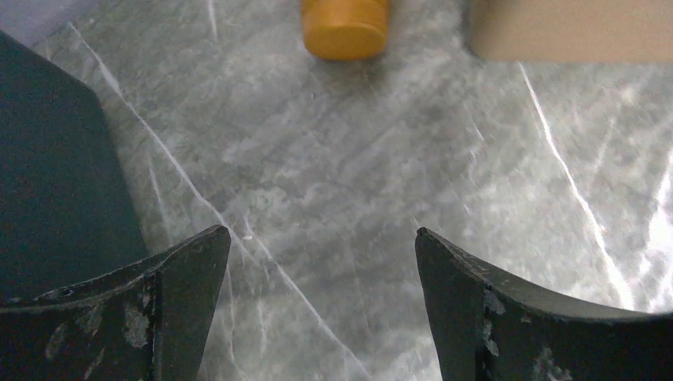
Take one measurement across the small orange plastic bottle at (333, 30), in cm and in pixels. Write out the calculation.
True span ≈ 3.9 cm
Endpoints: (302, 30), (387, 30)
Span in the image = 387 - 302 = 85 px
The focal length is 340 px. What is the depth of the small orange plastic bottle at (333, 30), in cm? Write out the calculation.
Depth = focal length · true span / span in the image = 340 · 3.9 / 85 = 15.6 cm
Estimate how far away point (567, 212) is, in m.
0.160
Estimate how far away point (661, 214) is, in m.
0.155
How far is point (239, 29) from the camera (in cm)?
19.1
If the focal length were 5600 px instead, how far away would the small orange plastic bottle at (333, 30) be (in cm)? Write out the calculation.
Depth = focal length · true span / span in the image = 5600 · 3.9 / 85 = 256.9 cm
